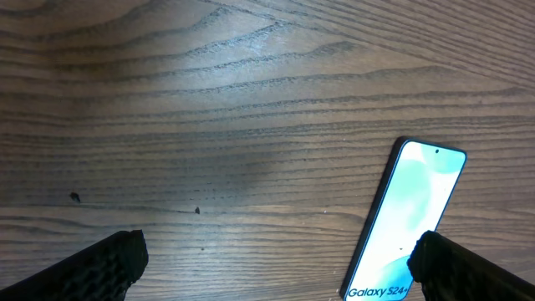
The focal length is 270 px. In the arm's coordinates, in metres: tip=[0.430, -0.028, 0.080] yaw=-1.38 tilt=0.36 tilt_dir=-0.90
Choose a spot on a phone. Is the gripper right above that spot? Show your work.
Phone: pixel (426, 164)
Where the gripper would land: (224, 166)
Gap right in the picture: about 0.161 m
Gap up in the picture: about -0.013 m
Picture right, in the arm's axes = (cos(yaw), sin(yaw)) = (cos(-1.38), sin(-1.38)) = (0.190, -0.982)
Picture up, in the arm's axes = (-sin(yaw), cos(yaw)) = (0.982, 0.190)
Move = gap right * picture right + gap up * picture up = 0.161 * (0.190, -0.982) + (-0.013) * (0.982, 0.190) = (0.018, -0.161) m
New position = tip + move = (0.430, -0.028) + (0.018, -0.161) = (0.448, -0.189) m
Distance to move = sqrt(0.018^2 + (-0.161)^2) = 0.162 m
Lined up (within 0.02 m)? 0.162 >= 0.02, so no
